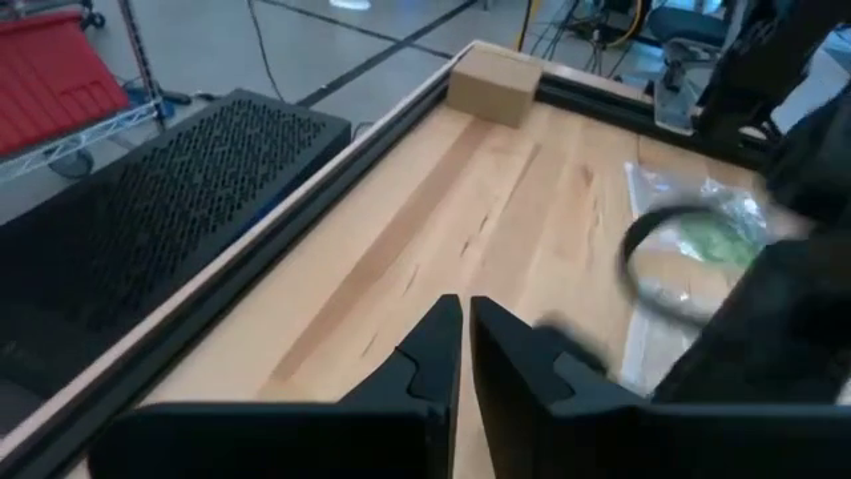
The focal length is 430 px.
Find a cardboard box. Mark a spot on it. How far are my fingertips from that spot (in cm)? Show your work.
Where the fingertips would meet: pixel (469, 319), depth ≈ 11.0 cm
Cardboard box: pixel (495, 79), depth ≈ 54.7 cm
Ahead = object depth - fingertip depth = 54.7 - 11.0 = 43.7 cm
Right of the fingertips ≈ 7.4 cm
Down from the fingertips ≈ -22.8 cm
Distance = sqrt(ahead^2 + right^2 + down^2) = sqrt(43.7^2 + 7.4^2 + (-22.8)^2) = 49.8 cm
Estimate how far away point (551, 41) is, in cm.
300.5
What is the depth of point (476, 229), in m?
0.408
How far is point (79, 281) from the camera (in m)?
0.466
